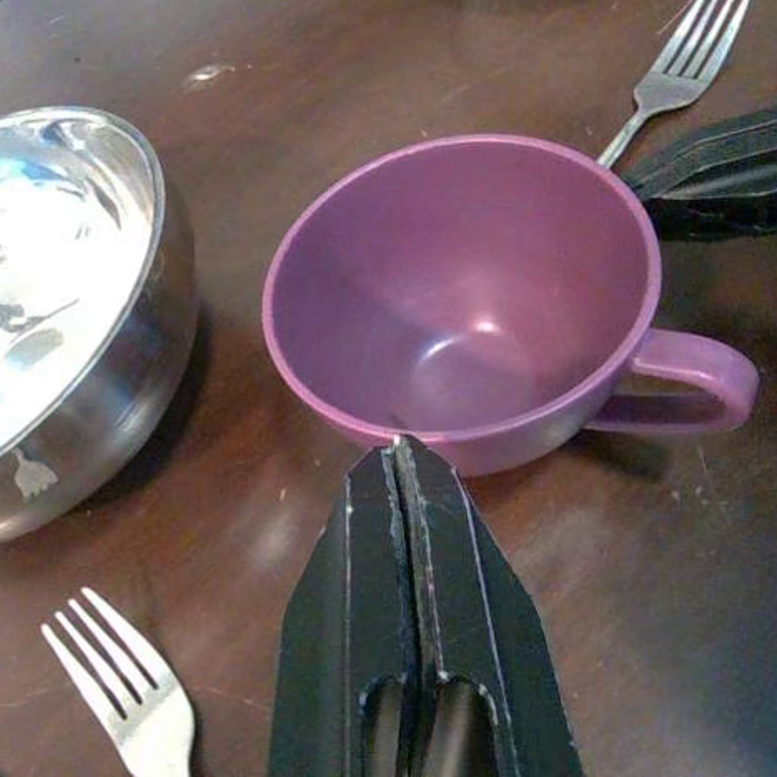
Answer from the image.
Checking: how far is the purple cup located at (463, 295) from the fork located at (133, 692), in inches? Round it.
~6 inches.

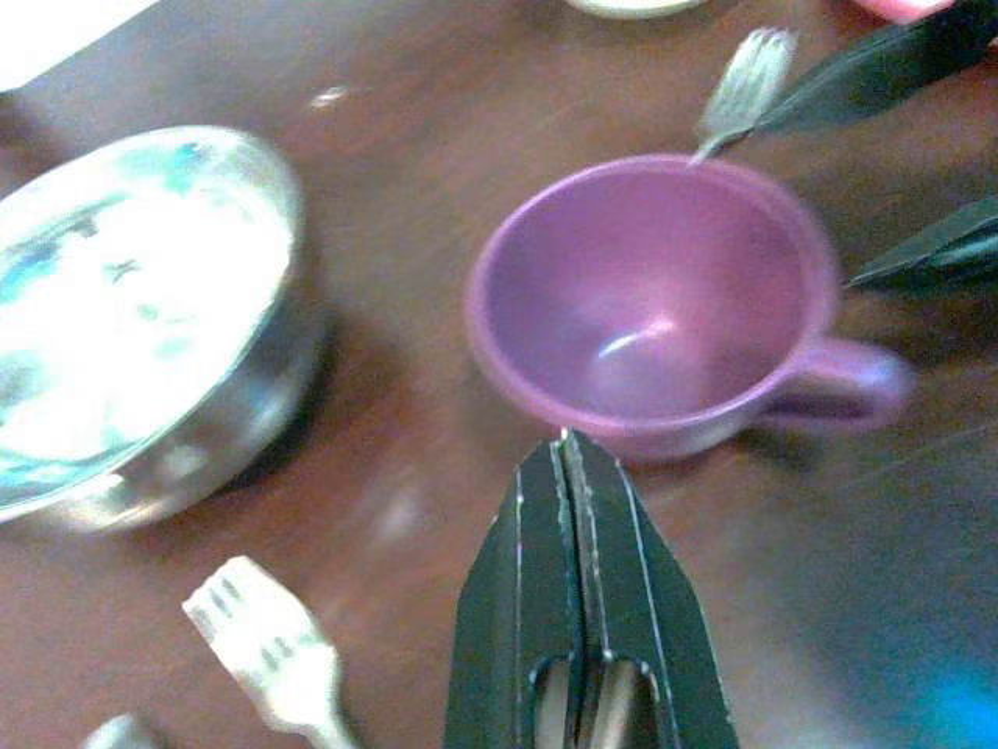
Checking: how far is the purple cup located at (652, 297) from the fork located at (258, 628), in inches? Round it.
~7 inches.

